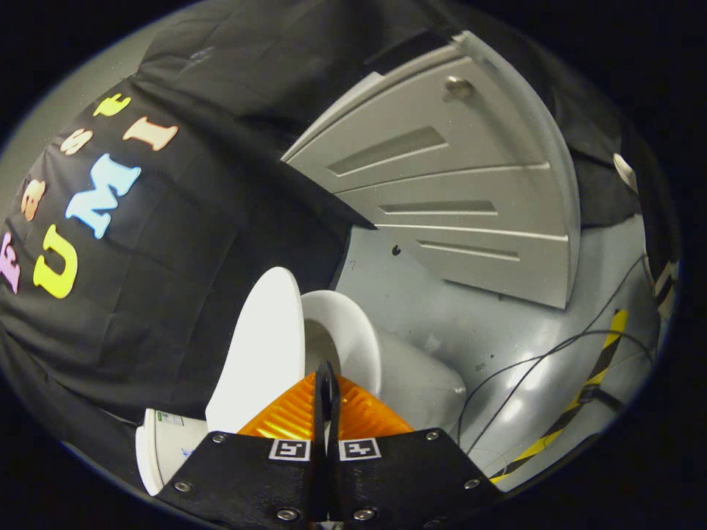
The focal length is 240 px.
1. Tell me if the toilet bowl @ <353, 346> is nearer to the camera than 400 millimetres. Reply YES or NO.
YES.
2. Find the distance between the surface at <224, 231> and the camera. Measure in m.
About 0.911 metres.
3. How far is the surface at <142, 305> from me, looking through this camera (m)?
About 0.679 metres.
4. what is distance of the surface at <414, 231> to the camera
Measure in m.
About 0.456 metres.
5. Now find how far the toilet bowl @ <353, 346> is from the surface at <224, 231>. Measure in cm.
About 90.7 centimetres.
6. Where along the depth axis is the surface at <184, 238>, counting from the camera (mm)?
About 804 millimetres.
